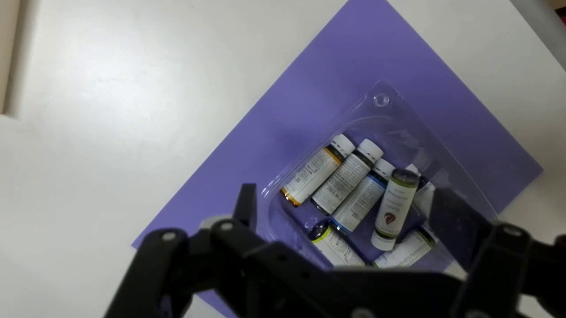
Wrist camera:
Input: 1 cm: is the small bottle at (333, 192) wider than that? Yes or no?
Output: yes
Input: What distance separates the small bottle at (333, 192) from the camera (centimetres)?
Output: 29
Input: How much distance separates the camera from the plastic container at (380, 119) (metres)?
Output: 0.31
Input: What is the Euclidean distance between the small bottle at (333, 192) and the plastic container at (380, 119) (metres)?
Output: 0.08
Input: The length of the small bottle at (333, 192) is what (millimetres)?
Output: 77
